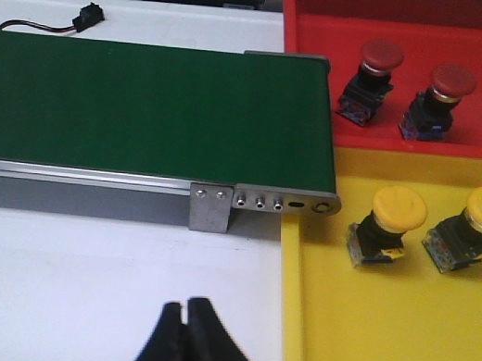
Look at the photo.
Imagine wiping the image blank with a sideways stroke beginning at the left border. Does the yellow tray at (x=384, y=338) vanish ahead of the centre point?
no
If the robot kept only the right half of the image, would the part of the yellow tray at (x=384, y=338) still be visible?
yes
